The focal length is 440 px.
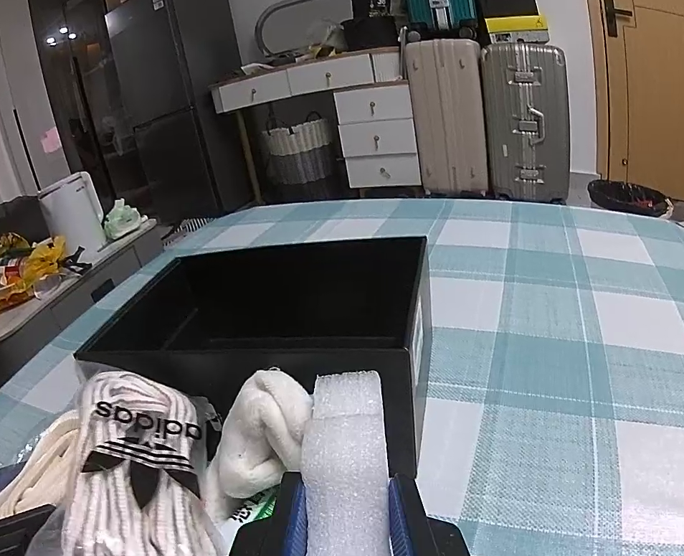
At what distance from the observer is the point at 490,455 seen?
0.193 m

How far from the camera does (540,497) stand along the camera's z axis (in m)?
0.165

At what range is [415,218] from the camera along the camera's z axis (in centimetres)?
51.6

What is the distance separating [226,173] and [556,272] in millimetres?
2226

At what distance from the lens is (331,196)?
219.8 cm

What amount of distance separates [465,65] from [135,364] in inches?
70.50

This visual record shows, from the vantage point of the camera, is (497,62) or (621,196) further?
(497,62)

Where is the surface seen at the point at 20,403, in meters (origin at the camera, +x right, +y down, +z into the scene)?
(-0.285, 0.091, 0.301)

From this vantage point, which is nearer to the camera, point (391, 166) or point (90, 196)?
point (90, 196)

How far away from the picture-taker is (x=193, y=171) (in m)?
2.308

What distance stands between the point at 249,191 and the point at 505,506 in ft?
8.104

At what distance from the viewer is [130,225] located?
110.0 cm

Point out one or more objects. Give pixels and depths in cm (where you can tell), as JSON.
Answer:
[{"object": "foam sheet", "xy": [346, 508], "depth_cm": 9.8}, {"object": "plush toy", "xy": [258, 443], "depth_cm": 15.4}, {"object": "sock bag", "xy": [140, 479], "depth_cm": 13.3}, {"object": "black box", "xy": [254, 343]}]

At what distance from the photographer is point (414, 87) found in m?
1.740

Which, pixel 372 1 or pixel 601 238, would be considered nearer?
pixel 601 238

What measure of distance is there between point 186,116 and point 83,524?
2.359 metres

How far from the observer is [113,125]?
246.3 centimetres

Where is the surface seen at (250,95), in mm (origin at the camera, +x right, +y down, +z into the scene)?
(-438, -918, 2019)
